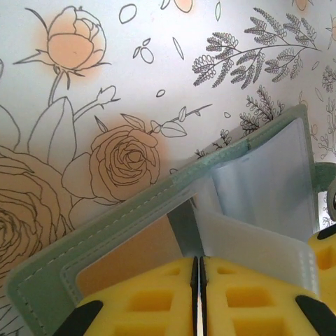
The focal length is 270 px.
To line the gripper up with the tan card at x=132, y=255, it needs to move twenty-two millimetres to the left.
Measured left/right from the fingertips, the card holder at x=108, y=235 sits twenty-nine millimetres to the left.
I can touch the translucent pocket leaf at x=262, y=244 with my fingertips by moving twenty millimetres to the right, eleven millimetres up and zero millimetres back.
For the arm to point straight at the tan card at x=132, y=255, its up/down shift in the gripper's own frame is seven millimetres up.
